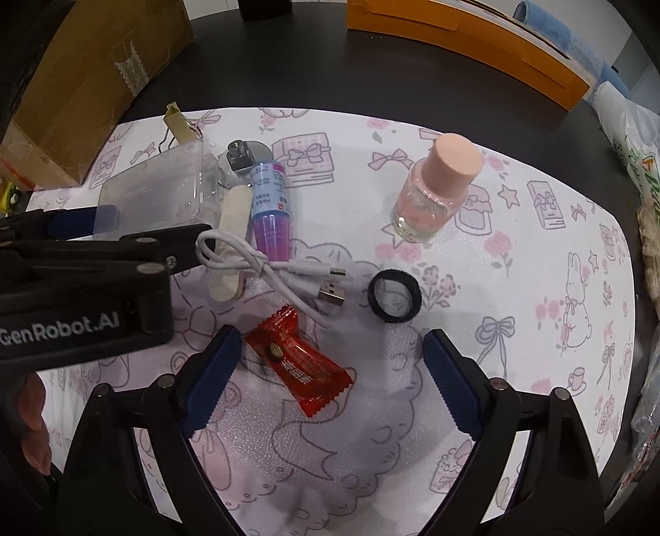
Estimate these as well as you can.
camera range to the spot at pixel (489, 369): 0.11 m
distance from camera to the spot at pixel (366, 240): 0.13 m
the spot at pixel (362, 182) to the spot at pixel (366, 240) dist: 0.04 m
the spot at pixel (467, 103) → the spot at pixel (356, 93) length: 0.10 m
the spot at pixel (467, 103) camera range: 0.17 m
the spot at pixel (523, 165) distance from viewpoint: 0.15 m
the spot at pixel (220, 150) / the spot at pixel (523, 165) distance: 0.23 m
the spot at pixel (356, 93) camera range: 0.17 m
